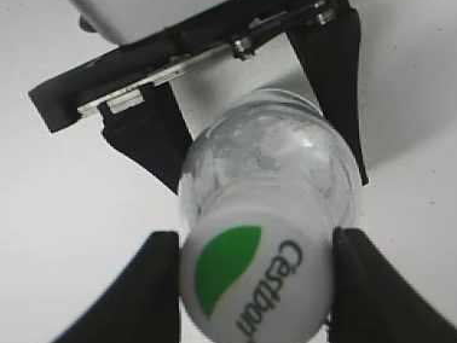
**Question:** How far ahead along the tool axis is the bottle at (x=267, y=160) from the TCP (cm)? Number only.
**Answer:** 3.8

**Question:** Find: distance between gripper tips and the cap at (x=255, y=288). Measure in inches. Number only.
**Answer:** 0.6

